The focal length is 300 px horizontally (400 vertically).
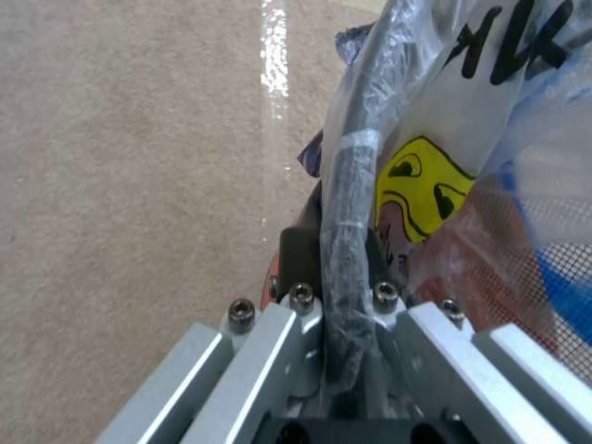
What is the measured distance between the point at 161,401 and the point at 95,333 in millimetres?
351

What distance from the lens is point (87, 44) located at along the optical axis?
437 mm

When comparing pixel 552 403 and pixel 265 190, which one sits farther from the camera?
pixel 265 190

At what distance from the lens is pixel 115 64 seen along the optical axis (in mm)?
439

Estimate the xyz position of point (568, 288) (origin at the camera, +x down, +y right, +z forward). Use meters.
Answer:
(0.032, 0.176, 0.192)

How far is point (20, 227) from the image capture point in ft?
1.159

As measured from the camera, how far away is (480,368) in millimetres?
67

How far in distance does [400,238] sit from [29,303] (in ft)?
1.305

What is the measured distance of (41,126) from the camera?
0.390 m

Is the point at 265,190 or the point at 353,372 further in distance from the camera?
the point at 265,190

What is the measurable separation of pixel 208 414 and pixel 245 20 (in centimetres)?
56.0

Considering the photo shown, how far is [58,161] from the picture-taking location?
0.383 m

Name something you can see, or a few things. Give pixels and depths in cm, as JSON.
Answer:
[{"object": "yellow emblem", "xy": [422, 185], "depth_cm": 18.2}]

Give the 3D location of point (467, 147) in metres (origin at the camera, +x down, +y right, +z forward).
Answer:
(-0.031, 0.094, 0.163)

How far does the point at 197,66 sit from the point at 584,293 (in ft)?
1.621

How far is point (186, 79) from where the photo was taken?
1.521 feet

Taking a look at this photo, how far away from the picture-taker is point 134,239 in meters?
0.382

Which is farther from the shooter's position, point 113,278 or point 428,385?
point 113,278
